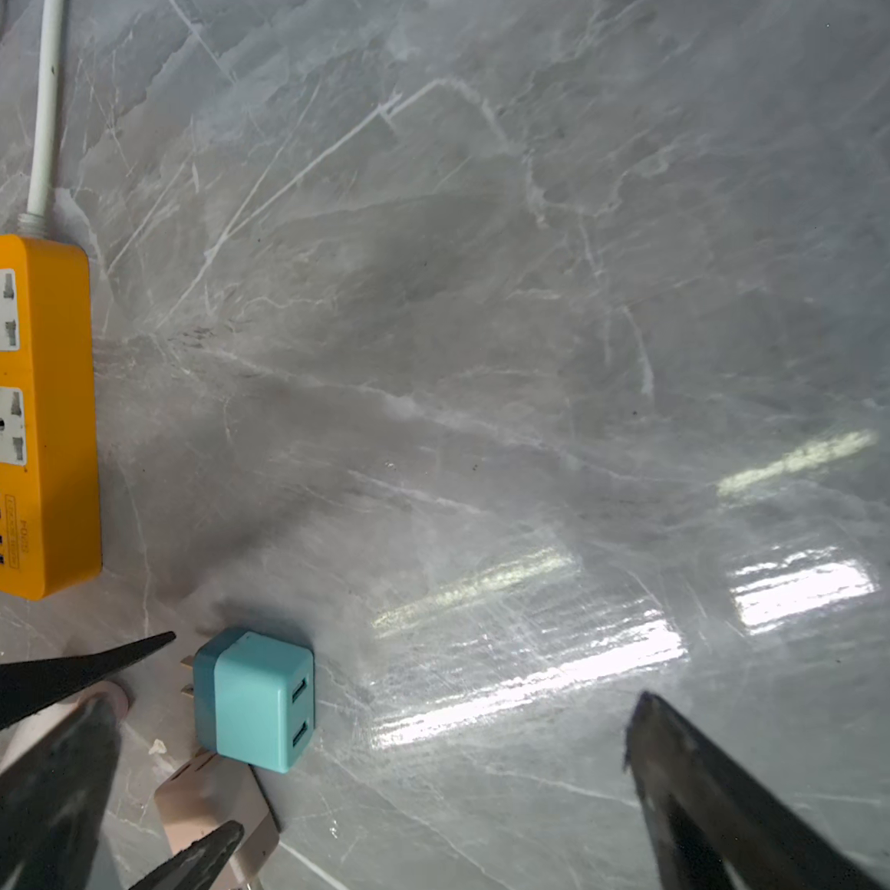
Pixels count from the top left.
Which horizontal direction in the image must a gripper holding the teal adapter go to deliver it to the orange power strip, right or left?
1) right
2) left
2) left
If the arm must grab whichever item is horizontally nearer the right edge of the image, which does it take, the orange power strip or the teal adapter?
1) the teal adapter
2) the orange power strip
1) the teal adapter
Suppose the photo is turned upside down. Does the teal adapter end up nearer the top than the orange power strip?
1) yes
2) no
1) yes
